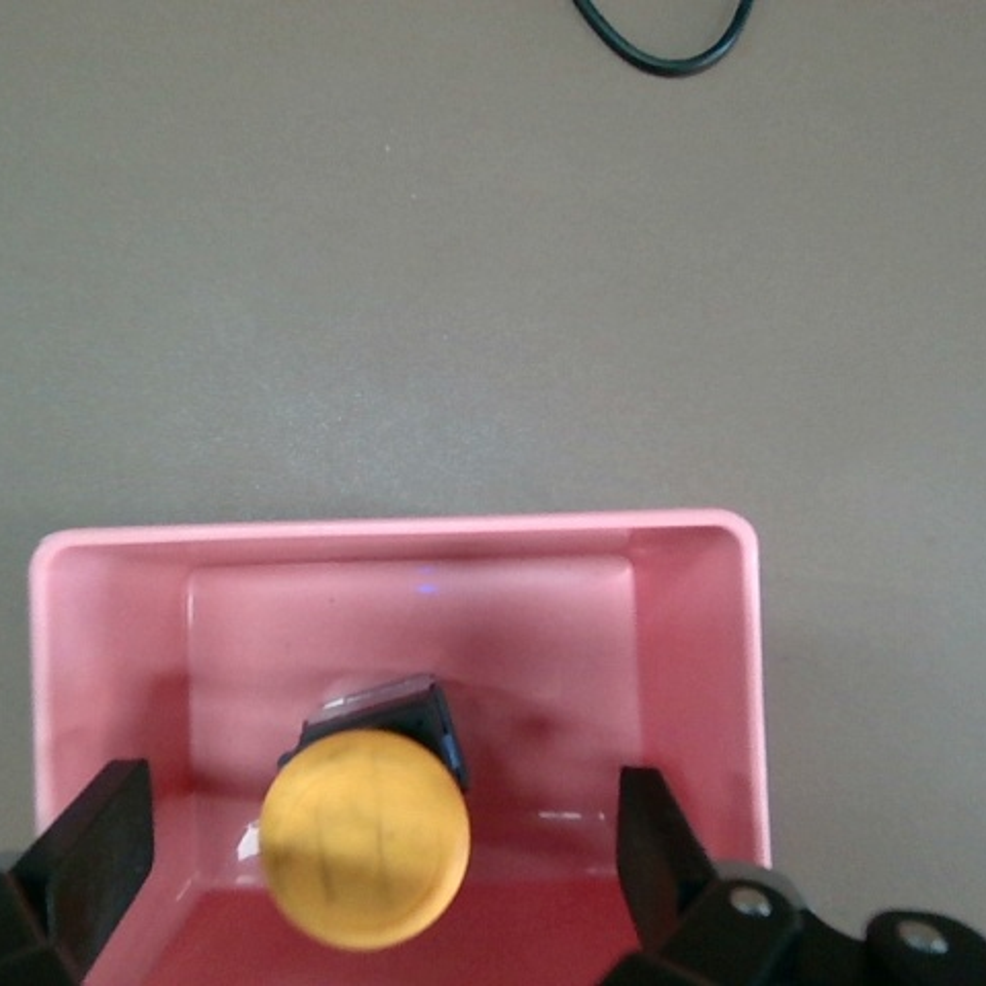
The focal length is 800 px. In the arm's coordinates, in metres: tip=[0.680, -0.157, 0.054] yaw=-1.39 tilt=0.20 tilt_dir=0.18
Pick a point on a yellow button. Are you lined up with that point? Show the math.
Yellow button: at (366, 835)
Going straight down, the gripper lands at: (392, 785)
Gap right in the image ≈ -0.004 m
Gap up in the image ≈ -0.003 m
Image right, in the arm's axes = (cos(yaw), sin(yaw)) = (cos(-1.39), sin(-1.39)) = (0.180, -0.984)
Image up, in the arm's axes = (-sin(yaw), cos(yaw)) = (0.984, 0.180)
Move = gap right · image right + gap up · image up = -0.004 · (0.180, -0.984) + (-0.003) · (0.984, 0.180) = (-0.004, 0.003) m
Target = tip + move = (0.680, -0.157) + (-0.004, 0.003) = (0.676, -0.154) m
Length of the move = √((-0.004)² + 0.003²) = 0.005 m
Lined up (within 0.02 m)? 0.005 < 0.02, so yes
